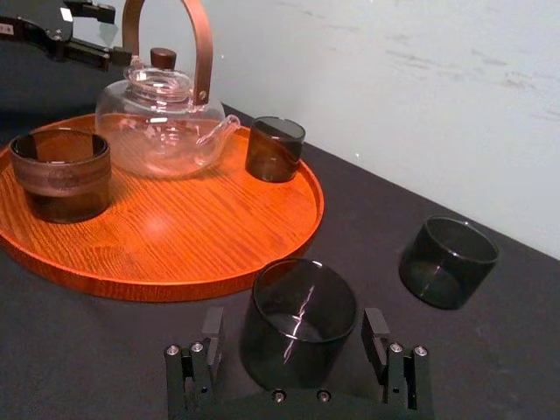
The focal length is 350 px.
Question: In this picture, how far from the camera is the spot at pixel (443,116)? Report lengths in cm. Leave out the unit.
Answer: 44.5

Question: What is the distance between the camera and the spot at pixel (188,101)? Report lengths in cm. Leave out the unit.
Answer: 35.2

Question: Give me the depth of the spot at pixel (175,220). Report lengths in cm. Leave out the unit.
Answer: 32.5

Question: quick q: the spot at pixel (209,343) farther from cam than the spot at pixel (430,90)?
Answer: No.

